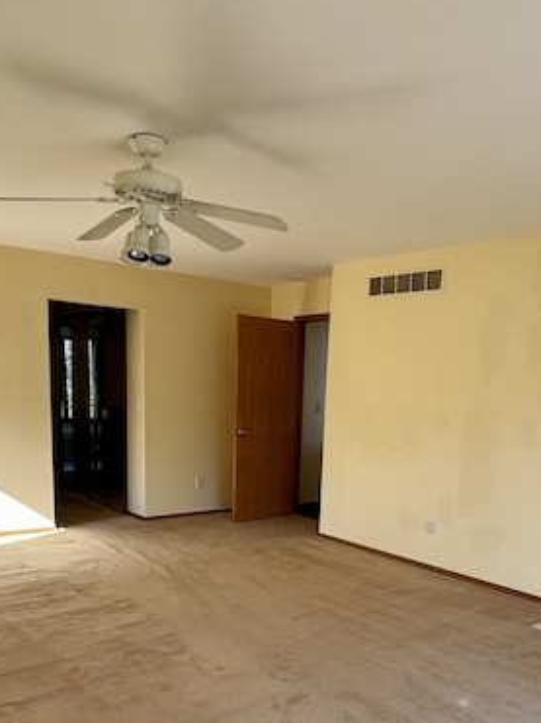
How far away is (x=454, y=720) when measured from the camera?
103 inches

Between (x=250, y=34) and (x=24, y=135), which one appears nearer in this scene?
(x=250, y=34)

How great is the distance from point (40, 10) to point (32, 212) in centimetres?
239

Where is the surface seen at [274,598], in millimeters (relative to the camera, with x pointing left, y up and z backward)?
(-28, -1496, -4162)

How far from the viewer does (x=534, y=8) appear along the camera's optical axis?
216cm

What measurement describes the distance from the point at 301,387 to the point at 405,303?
1.79 metres

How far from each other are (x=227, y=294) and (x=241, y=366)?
948mm

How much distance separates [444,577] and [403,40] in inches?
142

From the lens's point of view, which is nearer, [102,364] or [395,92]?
[395,92]

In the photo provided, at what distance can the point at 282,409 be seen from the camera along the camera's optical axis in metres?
6.72

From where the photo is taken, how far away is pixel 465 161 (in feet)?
10.9

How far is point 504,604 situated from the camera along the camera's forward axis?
4166 mm

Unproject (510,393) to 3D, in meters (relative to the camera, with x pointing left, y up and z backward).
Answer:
(-1.57, -0.25, -4.55)

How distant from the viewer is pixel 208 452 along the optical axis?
6877mm

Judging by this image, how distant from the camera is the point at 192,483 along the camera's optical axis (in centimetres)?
678

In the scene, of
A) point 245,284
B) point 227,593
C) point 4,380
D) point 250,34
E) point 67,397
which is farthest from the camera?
point 67,397

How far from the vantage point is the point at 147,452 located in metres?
6.47

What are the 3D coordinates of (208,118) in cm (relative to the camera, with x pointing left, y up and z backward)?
(23, 89, -299)

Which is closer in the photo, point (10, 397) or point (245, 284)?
point (10, 397)

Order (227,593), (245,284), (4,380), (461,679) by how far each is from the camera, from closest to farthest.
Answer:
(461,679) → (227,593) → (4,380) → (245,284)

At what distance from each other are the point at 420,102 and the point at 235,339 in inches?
163

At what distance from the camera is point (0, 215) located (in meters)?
4.75

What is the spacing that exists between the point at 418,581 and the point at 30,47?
376 cm
